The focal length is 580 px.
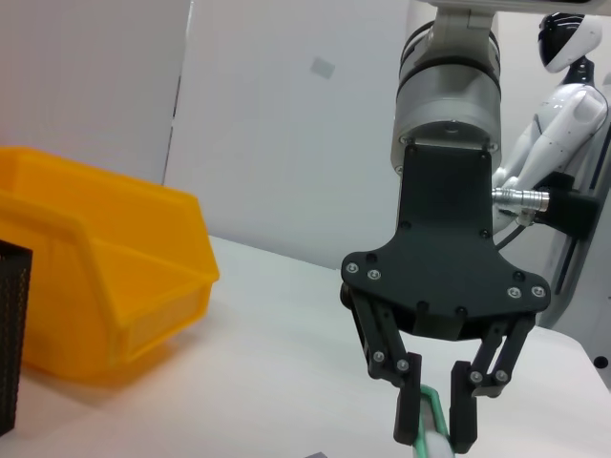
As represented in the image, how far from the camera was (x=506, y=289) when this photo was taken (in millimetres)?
250

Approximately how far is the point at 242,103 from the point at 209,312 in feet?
1.177

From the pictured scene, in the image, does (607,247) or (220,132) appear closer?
(220,132)

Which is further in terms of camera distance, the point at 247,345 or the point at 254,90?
the point at 254,90

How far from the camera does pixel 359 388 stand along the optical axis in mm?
481

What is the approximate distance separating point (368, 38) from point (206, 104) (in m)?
0.241

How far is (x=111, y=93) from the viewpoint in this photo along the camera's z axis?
26.51 inches

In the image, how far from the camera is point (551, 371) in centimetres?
60.5

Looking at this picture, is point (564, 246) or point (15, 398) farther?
point (564, 246)

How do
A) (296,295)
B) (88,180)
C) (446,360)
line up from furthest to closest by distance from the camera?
(296,295), (446,360), (88,180)

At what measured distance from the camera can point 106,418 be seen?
1.219ft

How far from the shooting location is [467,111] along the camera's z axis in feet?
0.926

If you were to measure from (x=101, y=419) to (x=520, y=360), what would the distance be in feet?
1.426

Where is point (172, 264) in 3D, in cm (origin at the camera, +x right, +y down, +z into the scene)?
(-10.7, 2.8, 49.1)

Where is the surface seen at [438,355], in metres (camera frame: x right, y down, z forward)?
(0.139, 0.124, 0.584)

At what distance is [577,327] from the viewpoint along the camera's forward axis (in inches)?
77.07

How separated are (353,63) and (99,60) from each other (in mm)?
328

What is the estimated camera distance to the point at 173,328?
0.443 meters

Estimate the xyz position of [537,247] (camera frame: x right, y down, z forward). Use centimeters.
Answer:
(99.3, 6.8, 243.8)

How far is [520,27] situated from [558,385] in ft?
6.889

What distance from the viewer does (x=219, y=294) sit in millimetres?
621

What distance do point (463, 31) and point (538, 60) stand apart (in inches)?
90.59

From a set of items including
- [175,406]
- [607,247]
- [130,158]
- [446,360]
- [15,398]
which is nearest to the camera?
[15,398]
